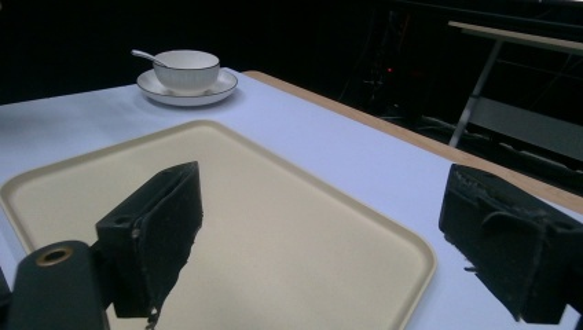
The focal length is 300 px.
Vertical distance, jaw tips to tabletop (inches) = 6.0
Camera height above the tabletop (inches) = 8.5
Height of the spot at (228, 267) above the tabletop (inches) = 0.0
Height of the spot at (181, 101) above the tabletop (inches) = 0.7
